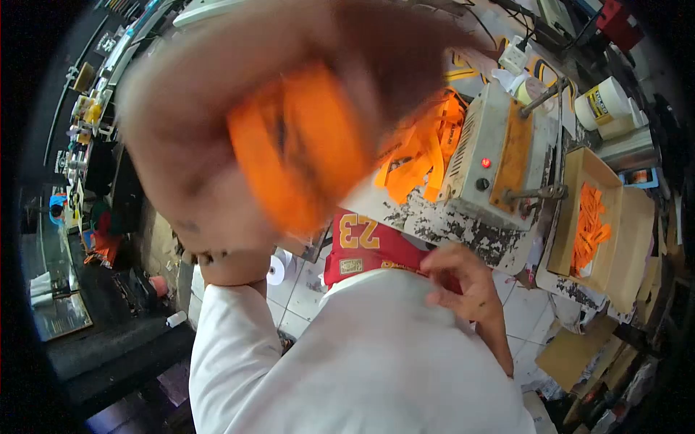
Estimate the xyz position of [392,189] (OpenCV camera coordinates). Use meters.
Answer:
(0.054, -0.046, 0.364)

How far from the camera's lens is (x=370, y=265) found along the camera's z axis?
20.86 inches

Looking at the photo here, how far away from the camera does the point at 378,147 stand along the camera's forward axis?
361 millimetres

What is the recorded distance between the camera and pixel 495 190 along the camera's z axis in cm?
22.6

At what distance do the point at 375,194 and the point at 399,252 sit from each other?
22.0 cm

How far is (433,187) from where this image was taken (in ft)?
1.168

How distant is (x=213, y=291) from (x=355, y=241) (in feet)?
1.230

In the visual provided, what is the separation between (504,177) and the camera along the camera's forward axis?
22.4cm

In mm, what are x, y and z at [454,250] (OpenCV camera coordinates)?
(122, 41, 266)

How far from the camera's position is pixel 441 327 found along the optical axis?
0.860 ft

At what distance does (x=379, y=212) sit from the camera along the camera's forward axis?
1.204ft

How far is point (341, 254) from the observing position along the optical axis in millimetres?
551

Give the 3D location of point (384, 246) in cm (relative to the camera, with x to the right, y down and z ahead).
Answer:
(6.0, 7.0, 54.0)

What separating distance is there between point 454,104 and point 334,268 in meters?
0.449

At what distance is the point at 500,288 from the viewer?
1142 millimetres
